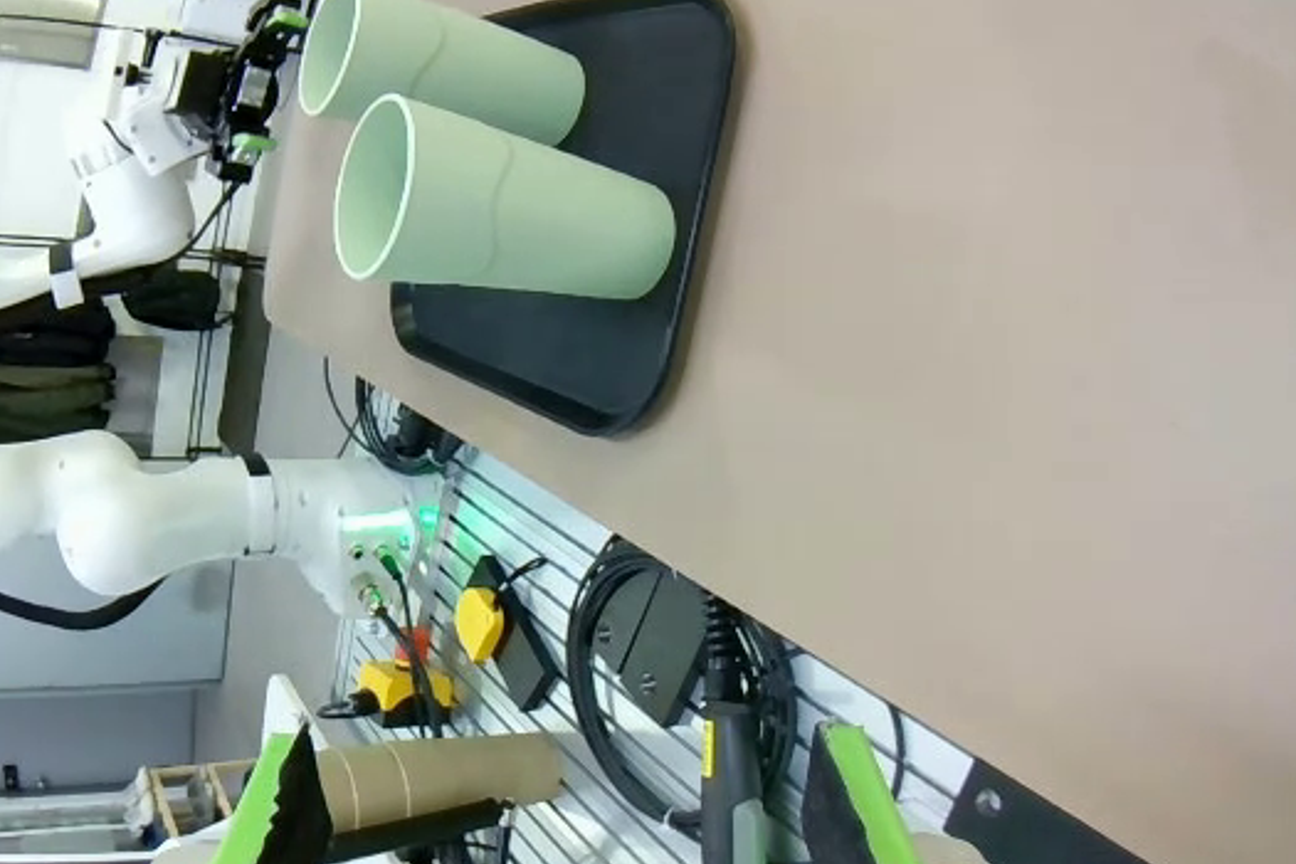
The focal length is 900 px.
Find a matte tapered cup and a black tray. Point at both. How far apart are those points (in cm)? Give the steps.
Matte tapered cup: pixel (448, 198), depth ≈ 36.6 cm
Black tray: pixel (578, 359), depth ≈ 52.4 cm
Offset in the image plane ≈ 7.6 cm
Depth offset = 52.4 − 36.6 = 15.8 cm
Total distance = √(offset in the image plane² + depth offset²) = √(7.6² + 15.8²) = 17.5 cm
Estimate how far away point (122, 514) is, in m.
0.798
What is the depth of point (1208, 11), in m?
0.217
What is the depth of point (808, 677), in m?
0.562
